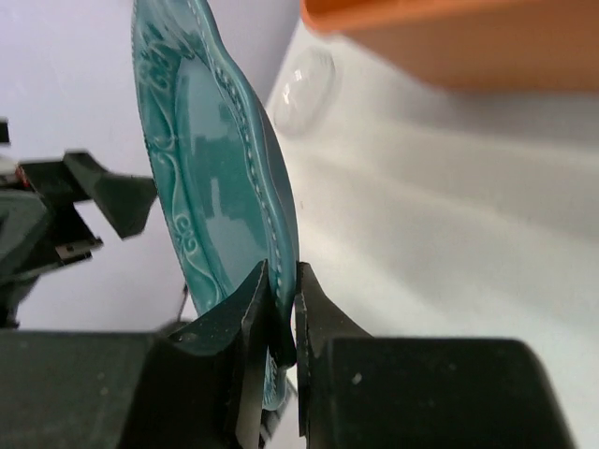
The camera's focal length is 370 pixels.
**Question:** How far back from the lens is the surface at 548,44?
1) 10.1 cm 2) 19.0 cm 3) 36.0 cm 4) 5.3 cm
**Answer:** 2

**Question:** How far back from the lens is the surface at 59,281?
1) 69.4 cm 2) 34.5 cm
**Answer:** 1

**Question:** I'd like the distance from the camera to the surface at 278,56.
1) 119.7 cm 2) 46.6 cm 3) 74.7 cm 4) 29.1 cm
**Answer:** 3

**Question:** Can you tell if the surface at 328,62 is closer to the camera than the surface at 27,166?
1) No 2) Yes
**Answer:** 1

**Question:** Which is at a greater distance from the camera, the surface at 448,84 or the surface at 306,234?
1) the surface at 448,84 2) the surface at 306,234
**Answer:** 2

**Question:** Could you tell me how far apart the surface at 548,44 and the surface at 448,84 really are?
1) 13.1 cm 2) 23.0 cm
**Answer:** 1

